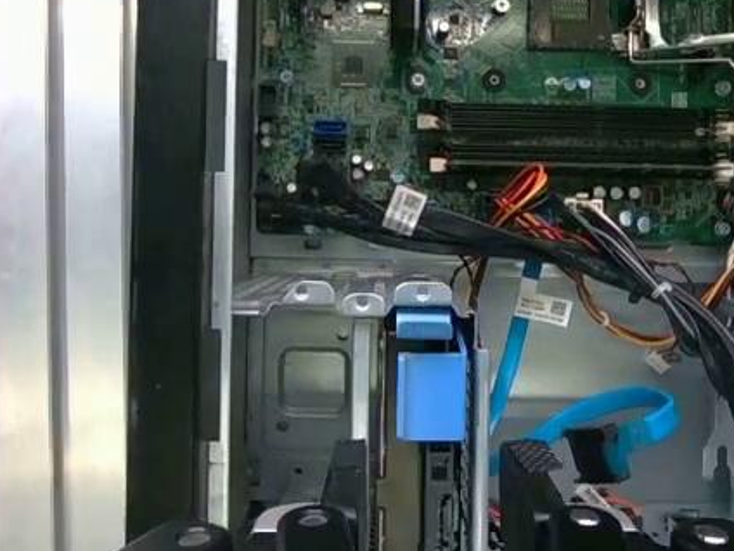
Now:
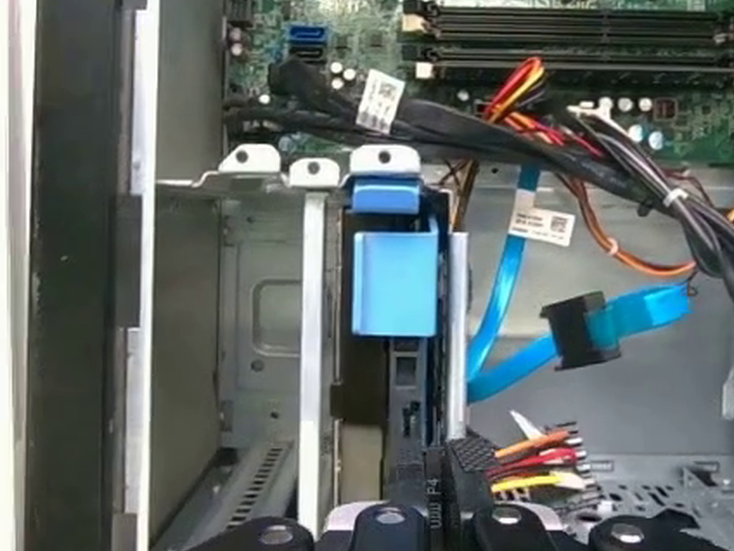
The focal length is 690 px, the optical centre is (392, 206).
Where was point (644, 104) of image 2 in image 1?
[633, 193]
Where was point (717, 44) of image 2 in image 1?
[698, 136]
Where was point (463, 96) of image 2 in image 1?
[471, 185]
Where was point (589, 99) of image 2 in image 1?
[584, 189]
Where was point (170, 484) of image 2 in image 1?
hidden
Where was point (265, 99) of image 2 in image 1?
[292, 188]
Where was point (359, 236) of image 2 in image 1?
[401, 357]
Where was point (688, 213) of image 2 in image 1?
[672, 305]
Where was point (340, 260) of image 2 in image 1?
[383, 374]
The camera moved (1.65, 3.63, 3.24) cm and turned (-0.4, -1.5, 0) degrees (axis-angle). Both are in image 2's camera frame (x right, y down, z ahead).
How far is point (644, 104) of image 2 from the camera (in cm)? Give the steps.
In image 1: (633, 193)
Lens distortion: small
Corrected for the turn = (633, 193) rotated by (0.4, 1.5, 0) degrees = (653, 188)
Shift in y = 188 − 104 = 84 px
Pixels from centre = 188 − 206 = -18 px
Depth = (focal length × move down − pixels from centre × move ahead) / shift = (690 × 3.63 − (-18) × 3.24) / 84 = (2504.7 − (-58.32)) / 84 = 2563.02 / 84 = 30.5 cm
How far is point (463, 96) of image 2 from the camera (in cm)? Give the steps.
In image 1: (471, 185)
Lens distortion: small
Corrected for the turn = (471, 185) rotated by (0.4, 1.5, 0) degrees = (489, 180)
Shift in y = 180 − 96 = 84 px
Pixels from centre = 180 − 206 = -26 px
Depth = (focal length × move down − pixels from centre × move ahead) / shift = (690 × 3.63 − (-26) × 3.24) / 84 = (2504.7 − (-84.24)) / 84 = 2588.94 / 84 = 30.8 cm
